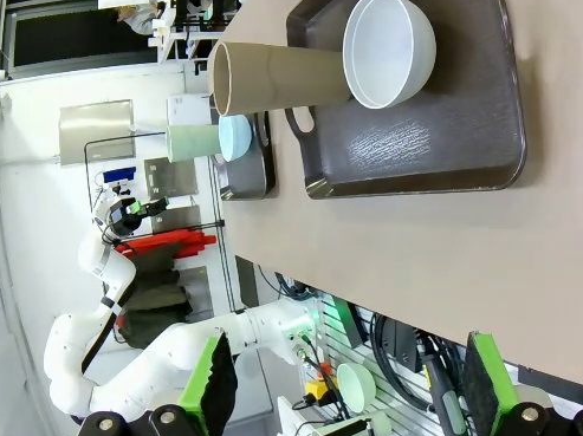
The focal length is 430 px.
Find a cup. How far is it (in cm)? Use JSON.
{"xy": [257, 77], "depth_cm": 44.4}
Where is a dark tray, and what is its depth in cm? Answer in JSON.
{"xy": [453, 138], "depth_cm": 39.0}
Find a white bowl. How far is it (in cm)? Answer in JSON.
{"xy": [388, 41], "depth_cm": 42.1}
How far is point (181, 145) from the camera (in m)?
0.930
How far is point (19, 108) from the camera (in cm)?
317.9
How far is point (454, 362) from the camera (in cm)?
64.5
